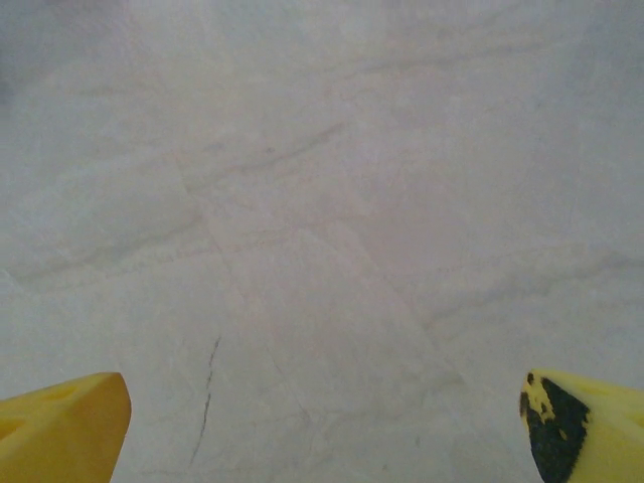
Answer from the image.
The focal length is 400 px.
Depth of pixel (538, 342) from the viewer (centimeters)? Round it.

Pixel (538, 342) sits about 15 centimeters away.

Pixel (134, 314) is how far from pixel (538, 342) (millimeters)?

Somewhere around 163 millimeters.

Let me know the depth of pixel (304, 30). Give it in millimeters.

Around 297 millimeters.

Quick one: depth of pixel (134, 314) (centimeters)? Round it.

I'd say 17 centimeters.

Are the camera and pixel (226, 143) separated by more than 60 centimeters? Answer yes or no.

no

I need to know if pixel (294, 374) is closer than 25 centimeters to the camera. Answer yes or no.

yes

